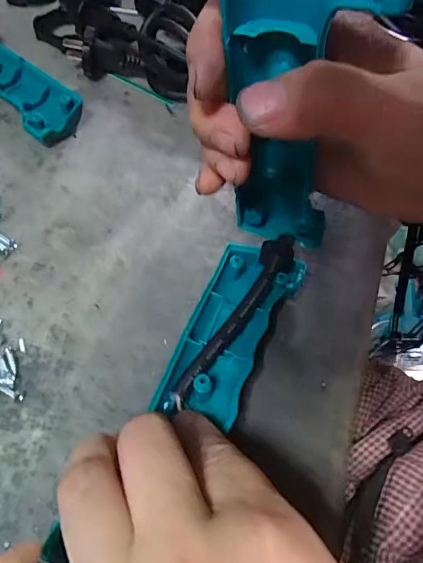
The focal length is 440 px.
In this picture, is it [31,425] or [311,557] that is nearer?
[311,557]

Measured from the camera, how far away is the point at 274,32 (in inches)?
5.81

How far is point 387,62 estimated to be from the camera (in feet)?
0.48

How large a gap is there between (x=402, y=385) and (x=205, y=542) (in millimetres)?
306

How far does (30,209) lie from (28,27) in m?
0.21

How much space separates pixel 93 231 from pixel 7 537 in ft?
0.52

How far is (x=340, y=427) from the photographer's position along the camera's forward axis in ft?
0.68

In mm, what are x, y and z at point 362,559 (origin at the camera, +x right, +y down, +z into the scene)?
(87, 161, 256)

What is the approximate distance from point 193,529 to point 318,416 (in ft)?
0.38

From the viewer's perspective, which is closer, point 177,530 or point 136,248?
point 177,530

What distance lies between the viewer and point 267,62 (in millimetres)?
161

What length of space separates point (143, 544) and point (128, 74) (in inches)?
12.97

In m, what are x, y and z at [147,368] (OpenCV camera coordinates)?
(-0.031, 0.042, 0.217)

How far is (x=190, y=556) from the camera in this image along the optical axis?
0.10 metres

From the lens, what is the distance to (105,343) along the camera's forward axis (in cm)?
22.2

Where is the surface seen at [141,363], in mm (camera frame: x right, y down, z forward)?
(-34, 40, 218)

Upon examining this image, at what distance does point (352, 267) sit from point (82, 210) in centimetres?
16.5

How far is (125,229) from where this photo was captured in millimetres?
264

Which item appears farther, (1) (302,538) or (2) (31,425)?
(2) (31,425)

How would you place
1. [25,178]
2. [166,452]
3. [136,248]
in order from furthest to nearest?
1. [25,178]
2. [136,248]
3. [166,452]

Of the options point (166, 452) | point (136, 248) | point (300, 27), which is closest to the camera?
point (166, 452)

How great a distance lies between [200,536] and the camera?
0.346 ft

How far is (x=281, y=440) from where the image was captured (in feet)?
0.66
